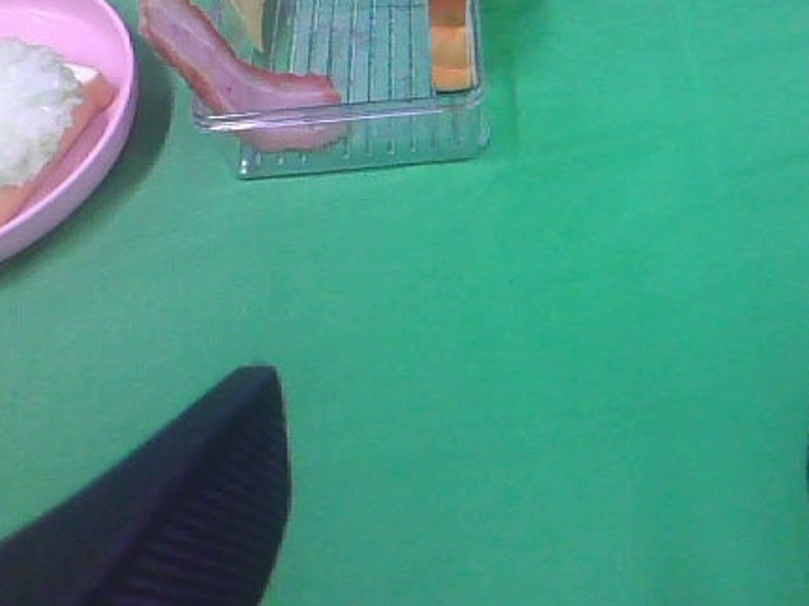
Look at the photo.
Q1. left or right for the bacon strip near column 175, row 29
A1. Pretty sure it's left.

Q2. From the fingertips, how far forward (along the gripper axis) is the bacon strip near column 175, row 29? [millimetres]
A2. 314 mm.

